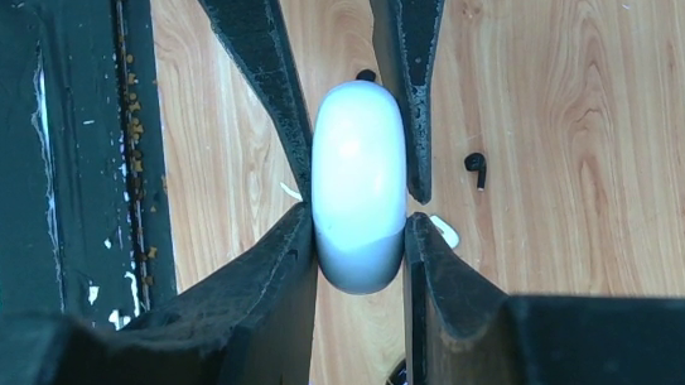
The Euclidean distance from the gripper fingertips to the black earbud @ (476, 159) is 321mm.
